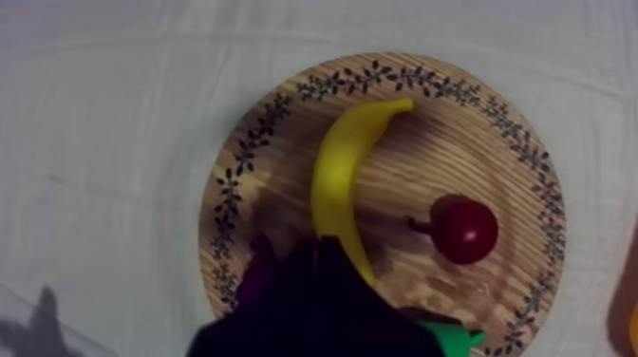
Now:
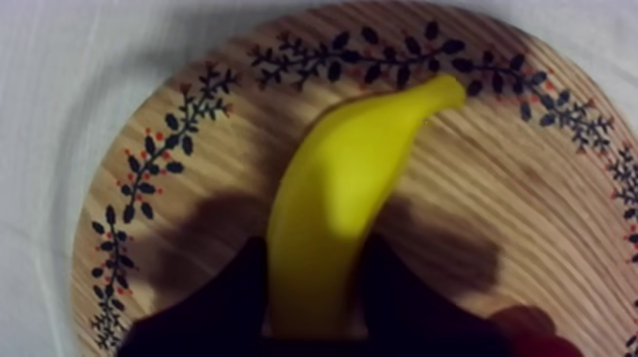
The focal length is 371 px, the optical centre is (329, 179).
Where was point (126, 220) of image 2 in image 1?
[238, 174]
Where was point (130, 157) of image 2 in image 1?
[240, 141]
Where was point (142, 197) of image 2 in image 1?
[248, 160]
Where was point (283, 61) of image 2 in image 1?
[311, 88]
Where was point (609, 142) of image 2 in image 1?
[479, 98]
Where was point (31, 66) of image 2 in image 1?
[165, 105]
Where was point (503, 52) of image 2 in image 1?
[410, 67]
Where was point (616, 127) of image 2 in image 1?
[482, 90]
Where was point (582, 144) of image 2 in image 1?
[462, 102]
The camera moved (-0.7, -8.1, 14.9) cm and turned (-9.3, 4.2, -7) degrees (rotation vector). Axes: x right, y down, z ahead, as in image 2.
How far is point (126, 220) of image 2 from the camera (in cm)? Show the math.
Same point in image 1: (238, 174)
Lens distortion: too large to triangulate
Depth: about 14.0 cm
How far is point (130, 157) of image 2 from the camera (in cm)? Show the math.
Same point in image 1: (240, 141)
Lens distortion: too large to triangulate
Depth: about 13.6 cm
